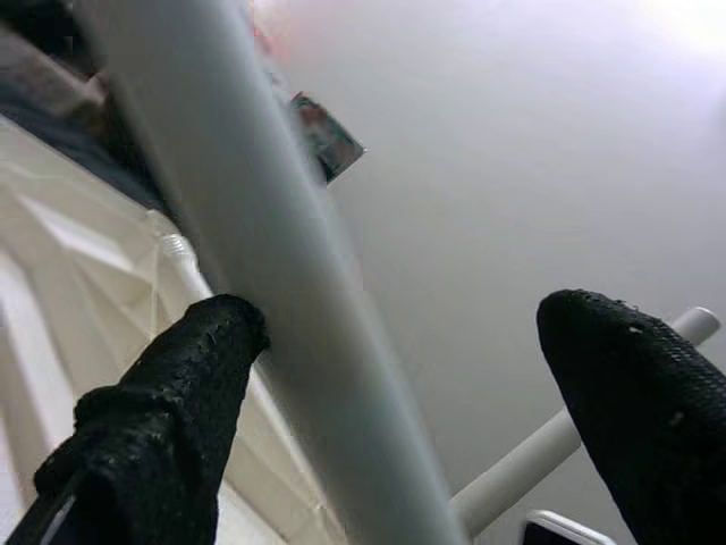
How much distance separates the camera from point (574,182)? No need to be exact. 85 cm.
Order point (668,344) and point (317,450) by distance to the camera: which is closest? Point (668,344).
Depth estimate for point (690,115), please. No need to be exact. 84 cm.
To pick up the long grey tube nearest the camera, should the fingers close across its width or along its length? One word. Across
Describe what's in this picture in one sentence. Two black gripper fingers reach toward a light grey tube over a pale surface, with another similar tube, a cream ribbed plastic container on the left, and part of a white-edged dark device at the bottom.
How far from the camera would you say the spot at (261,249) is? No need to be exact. 9 cm.
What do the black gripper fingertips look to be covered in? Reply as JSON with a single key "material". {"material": "textured rubber or fabric"}
